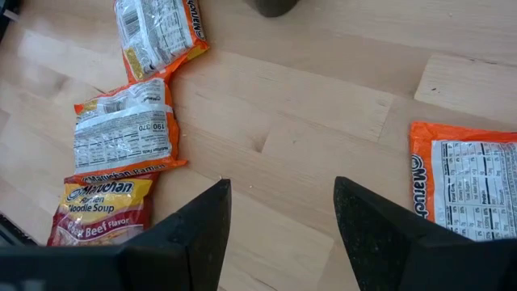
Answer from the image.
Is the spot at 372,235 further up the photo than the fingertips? No.
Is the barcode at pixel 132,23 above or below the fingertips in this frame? Above.
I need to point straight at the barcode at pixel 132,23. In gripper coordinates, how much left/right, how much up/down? Left by 6.5 inches, up by 3.2 inches.
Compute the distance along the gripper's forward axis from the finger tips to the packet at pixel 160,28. 9.1 inches.
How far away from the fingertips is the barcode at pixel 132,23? 12.1 inches.
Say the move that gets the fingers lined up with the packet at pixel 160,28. Left by 4.9 inches, up by 2.9 inches.
